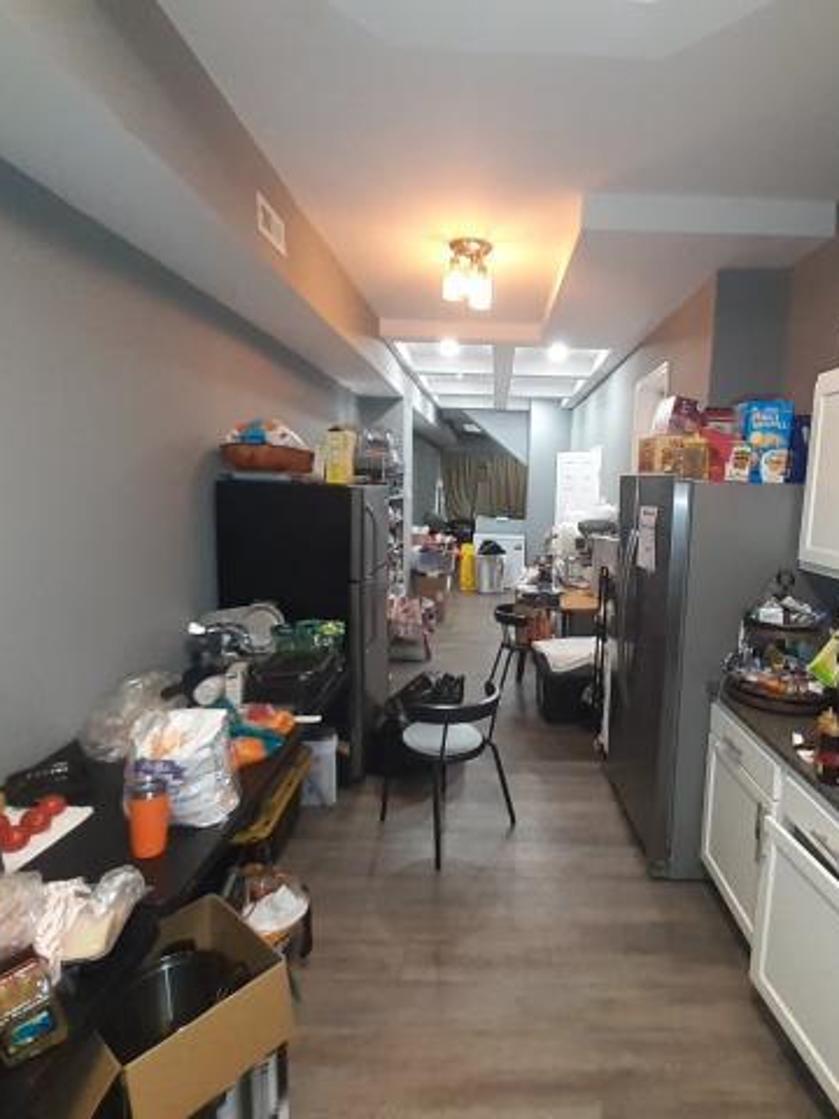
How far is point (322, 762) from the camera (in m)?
2.721
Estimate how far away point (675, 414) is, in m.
2.506
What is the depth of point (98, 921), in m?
0.952
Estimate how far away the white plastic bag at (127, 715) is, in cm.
172.0
